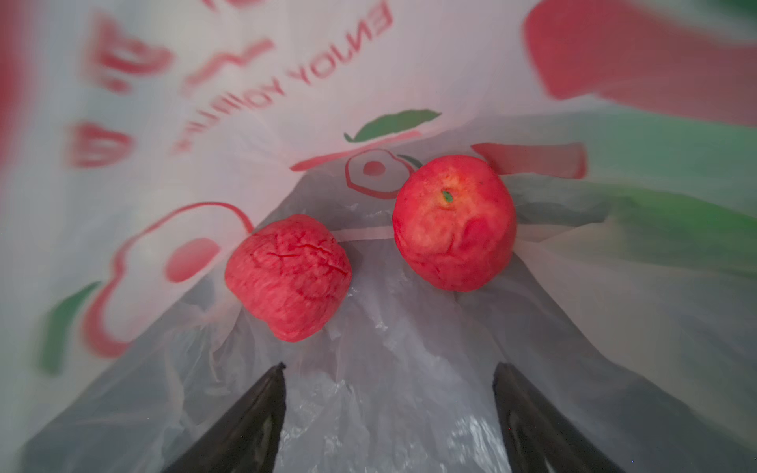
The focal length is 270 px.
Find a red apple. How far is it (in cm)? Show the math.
Position in the image: (453, 219)
Opposite edges: (416, 172), (495, 275)
Size in pixels = √((495 − 416)² + (275 − 172)²) = 130 px
True size ≈ 7.1 cm
Depth = focal length × true size ÷ size in pixels = 270 × 7.1 ÷ 130 = 14.7 cm
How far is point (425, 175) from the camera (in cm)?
15.6
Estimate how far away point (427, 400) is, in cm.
17.3
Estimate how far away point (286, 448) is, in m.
0.186
